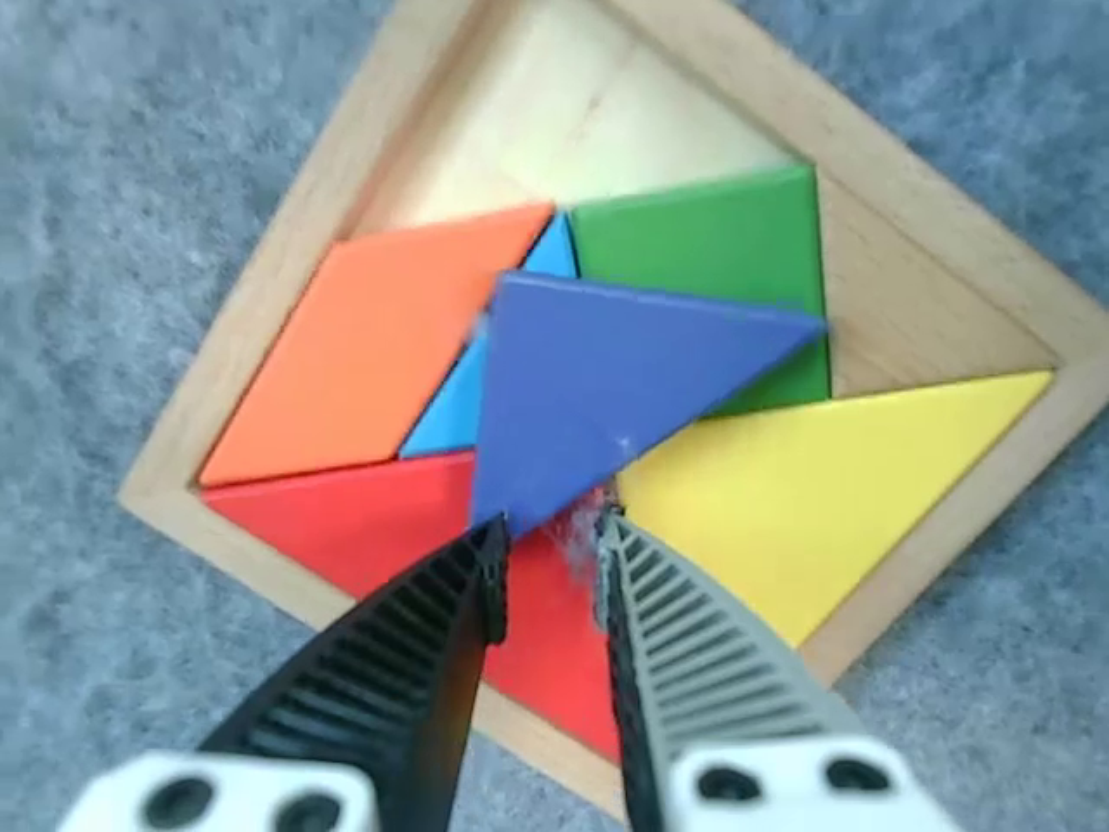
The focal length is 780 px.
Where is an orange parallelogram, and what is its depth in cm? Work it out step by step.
Pixel: (373, 364)
Endpoints: (301, 297), (439, 387)
Span in the image = sqrt((439 - 301)^2 + (387 - 297)^2) = 165 px
Actual span: about 2.5 cm
Distance = focal length * actual span / span in the image = 780 * 2.5 / 165 = 11.8 cm
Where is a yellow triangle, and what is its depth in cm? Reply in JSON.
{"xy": [815, 487], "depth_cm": 12.5}
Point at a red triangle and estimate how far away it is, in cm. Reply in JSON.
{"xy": [401, 539], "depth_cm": 13.2}
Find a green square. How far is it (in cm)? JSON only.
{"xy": [711, 234], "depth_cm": 11.5}
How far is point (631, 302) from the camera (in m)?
0.109
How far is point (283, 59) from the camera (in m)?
0.121
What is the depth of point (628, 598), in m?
0.103
